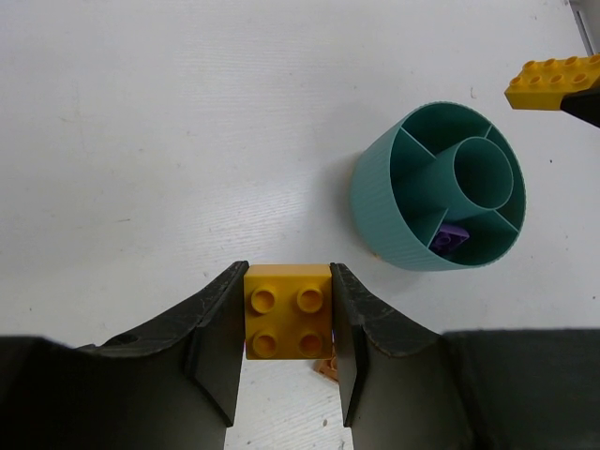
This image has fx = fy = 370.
1. What distance separates the spot at (322, 430) from the camera, in millimetres?
335 millimetres
2. How far does the dish at (389, 220) lie from the point of view of this shot, in millimetres?
303 millimetres
3. Which one is less deep in the scene, the spot at (227, 328) or the lilac brick at (450, 238)?
The spot at (227, 328)
4. How much distance separates the camera from the spot at (200, 386), in millimetres?
78 millimetres
5. Ranking the spot at (98, 401) and the spot at (564, 178) by distance from the camera, which comes out farther?
The spot at (564, 178)
6. Which one is more distant from the lens: the spot at (353, 382) or the spot at (332, 277)?
The spot at (332, 277)
